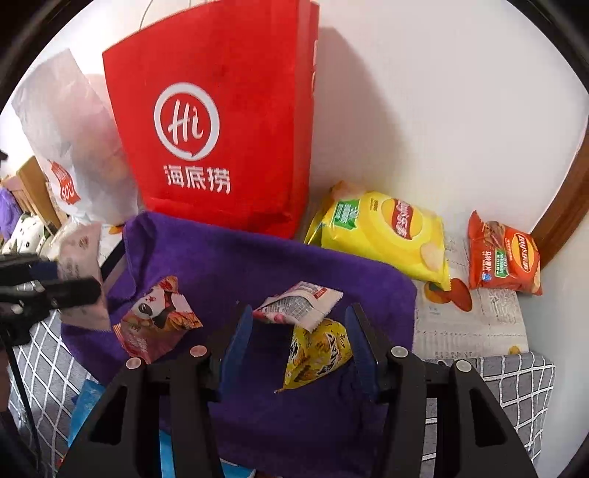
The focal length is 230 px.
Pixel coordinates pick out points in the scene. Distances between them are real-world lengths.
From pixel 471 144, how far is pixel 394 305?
0.793 feet

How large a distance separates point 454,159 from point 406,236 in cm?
14.0

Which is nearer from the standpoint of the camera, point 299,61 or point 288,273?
point 299,61

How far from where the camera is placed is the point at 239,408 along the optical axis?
150mm

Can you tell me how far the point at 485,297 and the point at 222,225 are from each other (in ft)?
1.234

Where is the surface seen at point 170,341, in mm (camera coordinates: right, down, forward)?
(-113, 80, 164)

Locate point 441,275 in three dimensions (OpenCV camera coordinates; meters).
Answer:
(0.171, 0.031, 0.235)

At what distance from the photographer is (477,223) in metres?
0.274

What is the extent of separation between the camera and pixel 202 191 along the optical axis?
0.232m

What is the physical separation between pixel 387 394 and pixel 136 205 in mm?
380

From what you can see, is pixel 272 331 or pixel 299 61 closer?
pixel 299 61

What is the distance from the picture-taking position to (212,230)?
24.6 centimetres

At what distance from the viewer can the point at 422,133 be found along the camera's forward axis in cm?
23.0

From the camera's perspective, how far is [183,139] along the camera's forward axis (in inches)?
7.37

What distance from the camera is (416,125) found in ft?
0.739

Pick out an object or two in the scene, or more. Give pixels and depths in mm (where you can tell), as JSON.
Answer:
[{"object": "large yellow crisp bag", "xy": [383, 228], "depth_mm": 251}, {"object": "smaller orange-red crisp bag", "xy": [504, 253]}]

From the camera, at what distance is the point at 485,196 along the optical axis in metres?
0.263

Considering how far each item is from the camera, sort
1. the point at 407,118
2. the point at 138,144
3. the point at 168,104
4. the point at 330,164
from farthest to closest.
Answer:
1. the point at 330,164
2. the point at 407,118
3. the point at 138,144
4. the point at 168,104
